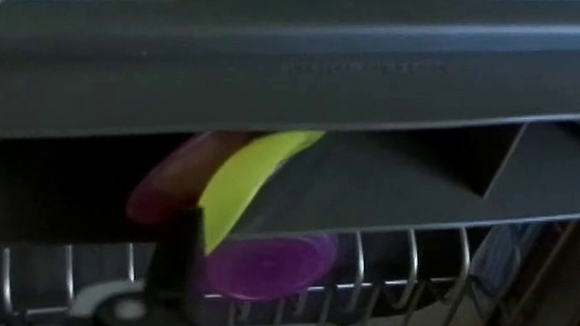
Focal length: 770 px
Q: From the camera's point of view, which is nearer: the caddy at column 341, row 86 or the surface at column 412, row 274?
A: caddy at column 341, row 86
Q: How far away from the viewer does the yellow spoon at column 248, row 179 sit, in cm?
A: 19.9
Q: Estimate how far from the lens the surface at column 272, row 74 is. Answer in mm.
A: 223
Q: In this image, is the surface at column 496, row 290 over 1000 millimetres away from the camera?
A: no
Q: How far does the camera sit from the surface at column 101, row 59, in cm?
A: 21.7
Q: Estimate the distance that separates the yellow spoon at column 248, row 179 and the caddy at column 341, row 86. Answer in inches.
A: 1.7
